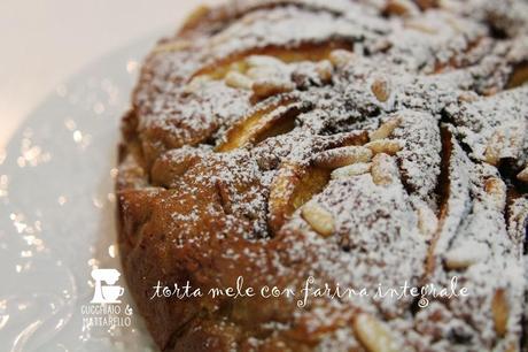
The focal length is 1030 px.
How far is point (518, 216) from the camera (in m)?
0.33
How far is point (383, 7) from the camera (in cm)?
42.5
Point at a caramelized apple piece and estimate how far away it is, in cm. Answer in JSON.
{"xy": [272, 52], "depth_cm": 39.0}
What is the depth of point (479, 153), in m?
0.34
